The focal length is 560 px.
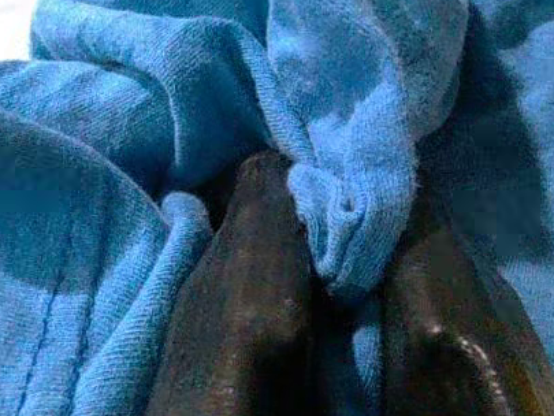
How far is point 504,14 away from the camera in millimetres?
94

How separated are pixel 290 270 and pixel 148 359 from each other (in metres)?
0.022

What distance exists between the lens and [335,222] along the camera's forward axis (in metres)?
0.068

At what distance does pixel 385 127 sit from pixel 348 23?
14mm

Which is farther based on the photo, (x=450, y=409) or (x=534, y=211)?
(x=534, y=211)

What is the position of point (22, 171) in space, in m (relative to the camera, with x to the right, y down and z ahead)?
(-0.036, -0.005, 0.078)

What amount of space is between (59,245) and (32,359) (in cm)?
1.6

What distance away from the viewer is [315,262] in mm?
69

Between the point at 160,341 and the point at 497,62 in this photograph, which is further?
the point at 497,62

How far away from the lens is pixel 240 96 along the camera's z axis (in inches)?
3.39

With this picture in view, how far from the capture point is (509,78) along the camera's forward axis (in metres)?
0.095

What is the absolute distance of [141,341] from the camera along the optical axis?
0.071m

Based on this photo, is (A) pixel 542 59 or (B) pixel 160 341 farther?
(A) pixel 542 59

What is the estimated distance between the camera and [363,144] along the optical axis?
6.8 cm

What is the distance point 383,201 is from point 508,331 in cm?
2.0

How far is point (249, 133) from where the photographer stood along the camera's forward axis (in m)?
0.092

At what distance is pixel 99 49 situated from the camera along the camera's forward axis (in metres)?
0.095

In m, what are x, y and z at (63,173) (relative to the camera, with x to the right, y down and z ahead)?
(-0.031, -0.005, 0.081)

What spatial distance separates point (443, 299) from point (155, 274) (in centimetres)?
3.7

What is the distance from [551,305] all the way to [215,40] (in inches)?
2.58

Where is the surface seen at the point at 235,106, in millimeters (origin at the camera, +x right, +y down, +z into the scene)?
(-7, -16, 88)
